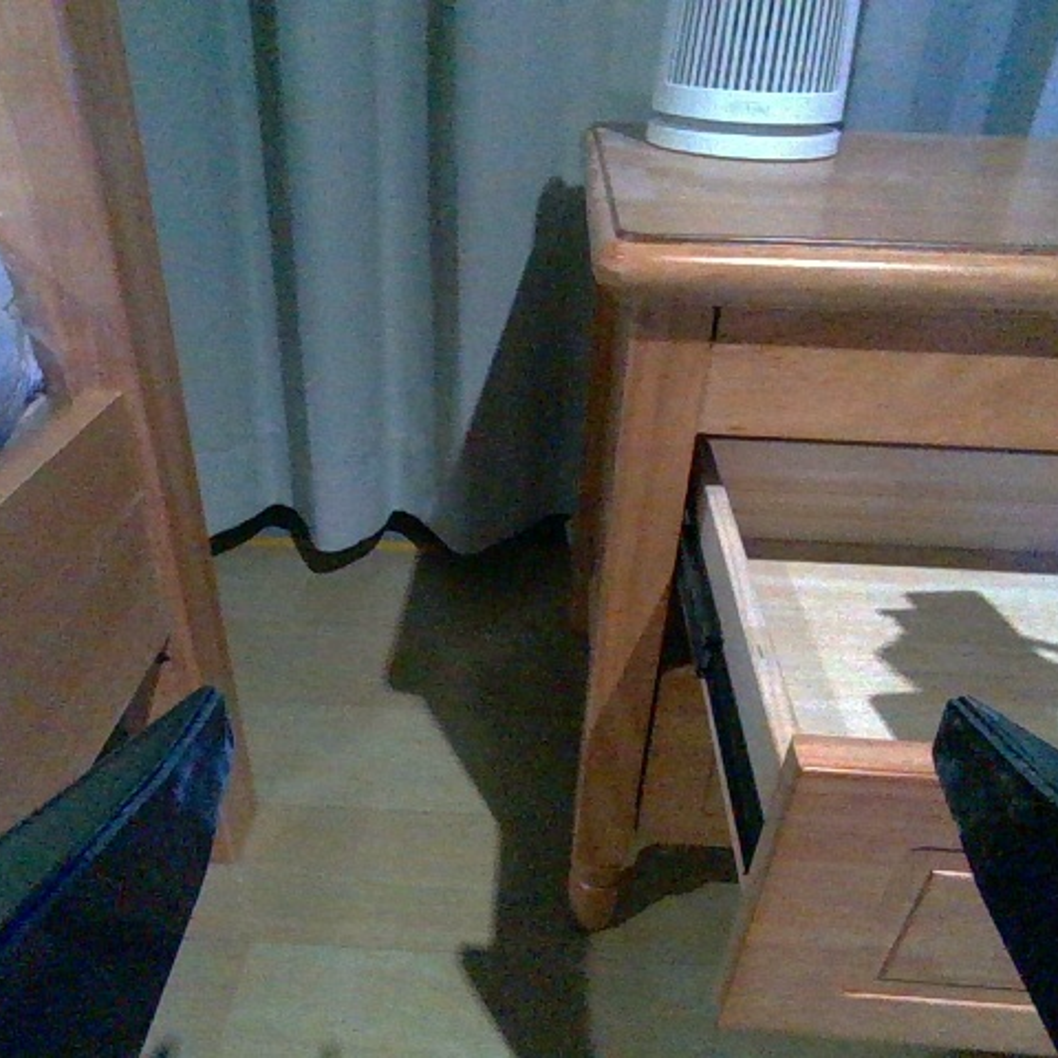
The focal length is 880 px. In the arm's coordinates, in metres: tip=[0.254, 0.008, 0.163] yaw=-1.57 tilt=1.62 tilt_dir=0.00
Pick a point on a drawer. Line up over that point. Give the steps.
Drawer: at (884, 583)
Going straight down, the gripper lands: below the picture
Error right in the picture ≈ 0.188 m
Error up in the picture ≈ 0.298 m
Picture right, in the arm's axes = (cos(yaw), sin(yaw)) = (cos(-1.57), sin(-1.57)) = (0.001, -1.000)
Picture up, in the arm's axes = (-sin(yaw), cos(yaw)) = (1.000, 0.001)
Move = error right × picture right + error up × picture up = 0.188 × (0.001, -1.000) + 0.298 × (1.000, 0.001) = (0.298, -0.188) m
Target = tip + move = (0.254, 0.008) + (0.298, -0.188) = (0.552, -0.180) m
Distance to move = √(0.298² + (-0.188)²) = 0.352 m
Lined up already (within 0.02 m)? 0.352 ≥ 0.02, so no
